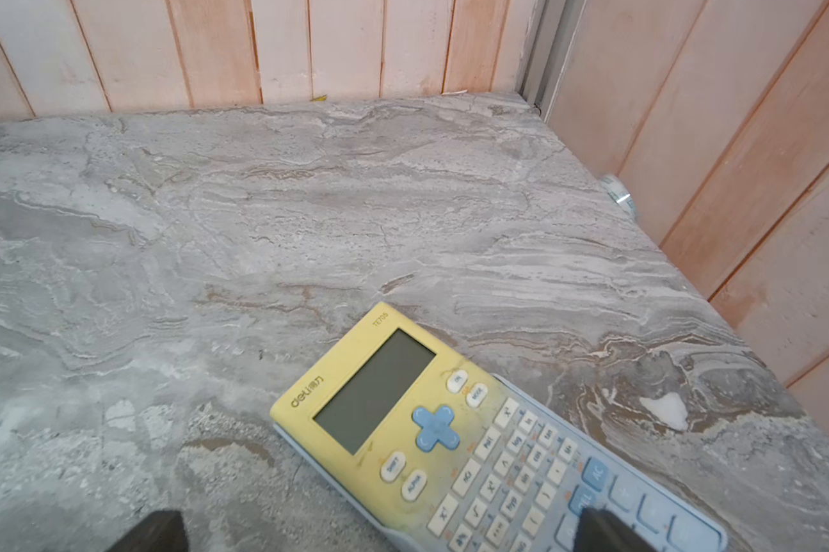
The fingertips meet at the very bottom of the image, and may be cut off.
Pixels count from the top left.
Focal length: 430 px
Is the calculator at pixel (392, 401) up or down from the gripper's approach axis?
The gripper should go down.
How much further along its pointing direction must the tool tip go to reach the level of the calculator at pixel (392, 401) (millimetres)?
86 millimetres along the approach axis.
